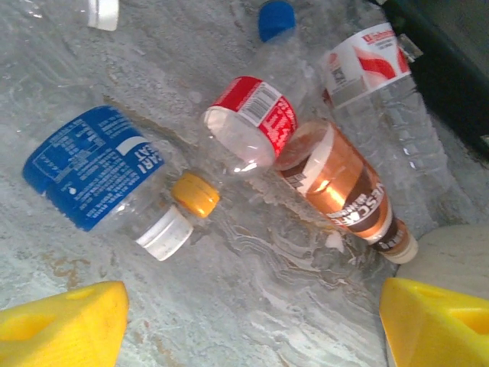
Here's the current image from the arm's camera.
How wide does the blue label located at (97, 158) measure?
A) 57 mm
B) 35 mm
C) 21 mm
A

would the yellow cap located at (191, 191) be more than 10 mm across
A) No
B) Yes
B

What's the camera depth reading for the blue cap located at (277, 15)?
A) 236 mm
B) 370 mm
A

Depth reading at the yellow cap located at (191, 191)?
A) 301 mm
B) 189 mm
B

Of the red label located at (248, 95) and the blue label located at (97, 158), which one is farther from the camera?
A) the blue label
B) the red label
B

